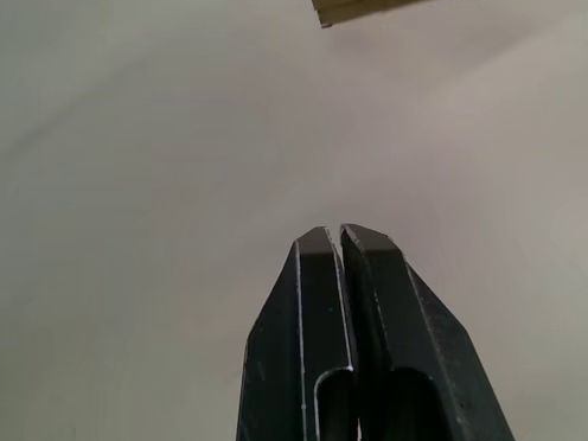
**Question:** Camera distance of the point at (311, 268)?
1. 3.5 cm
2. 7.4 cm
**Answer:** 2

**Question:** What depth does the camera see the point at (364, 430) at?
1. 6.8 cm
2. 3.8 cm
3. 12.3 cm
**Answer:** 1

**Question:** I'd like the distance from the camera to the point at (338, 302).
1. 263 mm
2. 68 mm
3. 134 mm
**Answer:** 2

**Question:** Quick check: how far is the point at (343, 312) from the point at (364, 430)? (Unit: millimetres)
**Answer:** 18 mm.

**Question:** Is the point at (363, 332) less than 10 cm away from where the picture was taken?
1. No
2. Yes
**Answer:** 2

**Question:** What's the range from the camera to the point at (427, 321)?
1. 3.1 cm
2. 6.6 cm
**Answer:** 2

